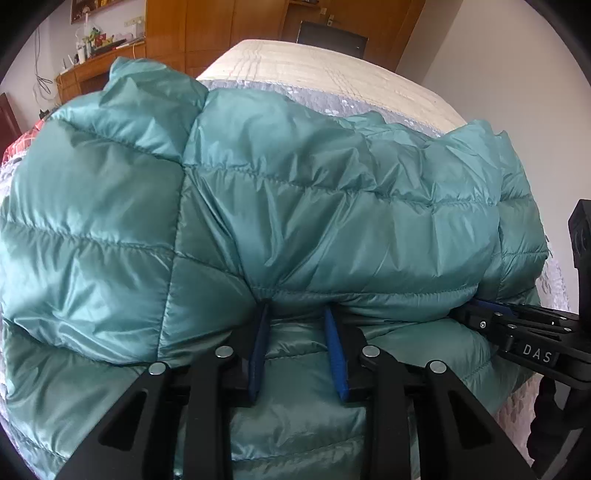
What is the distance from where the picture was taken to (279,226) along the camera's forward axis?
0.090 m

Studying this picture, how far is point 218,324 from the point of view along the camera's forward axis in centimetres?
8.6

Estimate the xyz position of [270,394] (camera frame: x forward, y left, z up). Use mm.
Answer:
(71, 9, -53)

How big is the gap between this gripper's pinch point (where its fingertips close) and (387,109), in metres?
0.430

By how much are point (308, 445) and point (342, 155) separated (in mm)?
125

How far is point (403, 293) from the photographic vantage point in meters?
0.107

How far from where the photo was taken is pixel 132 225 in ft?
0.235

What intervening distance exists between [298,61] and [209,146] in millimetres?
583

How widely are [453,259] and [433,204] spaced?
0.112 feet

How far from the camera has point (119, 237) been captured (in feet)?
0.228

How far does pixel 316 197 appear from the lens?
0.095 metres

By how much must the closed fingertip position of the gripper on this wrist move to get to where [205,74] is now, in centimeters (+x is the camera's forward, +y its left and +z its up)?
(18.7, 17.5, 38.0)

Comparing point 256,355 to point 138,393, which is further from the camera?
point 256,355

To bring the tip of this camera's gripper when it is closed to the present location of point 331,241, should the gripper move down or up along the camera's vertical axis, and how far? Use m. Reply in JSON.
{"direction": "up", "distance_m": 0.039}

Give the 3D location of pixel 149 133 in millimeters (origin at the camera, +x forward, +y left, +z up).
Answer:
(81, 70, 56)

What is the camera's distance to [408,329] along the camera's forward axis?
11.2 cm

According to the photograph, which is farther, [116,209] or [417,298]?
[417,298]

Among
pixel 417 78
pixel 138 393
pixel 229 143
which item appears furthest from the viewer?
pixel 417 78

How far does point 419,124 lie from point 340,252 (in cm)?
44.7

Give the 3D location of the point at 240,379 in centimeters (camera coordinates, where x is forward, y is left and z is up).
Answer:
(6.1, 1.7, -4.1)

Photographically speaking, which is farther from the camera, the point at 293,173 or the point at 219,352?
the point at 293,173

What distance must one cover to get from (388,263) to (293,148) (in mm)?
68

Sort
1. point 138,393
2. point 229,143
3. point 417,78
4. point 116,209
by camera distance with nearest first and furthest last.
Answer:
1. point 138,393
2. point 116,209
3. point 229,143
4. point 417,78

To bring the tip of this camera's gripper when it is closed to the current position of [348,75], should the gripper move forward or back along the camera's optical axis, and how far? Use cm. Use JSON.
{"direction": "forward", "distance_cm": 32.7}

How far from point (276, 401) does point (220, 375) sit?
2.4 cm

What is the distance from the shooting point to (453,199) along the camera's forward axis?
0.352 ft

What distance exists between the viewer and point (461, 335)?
10.5 cm
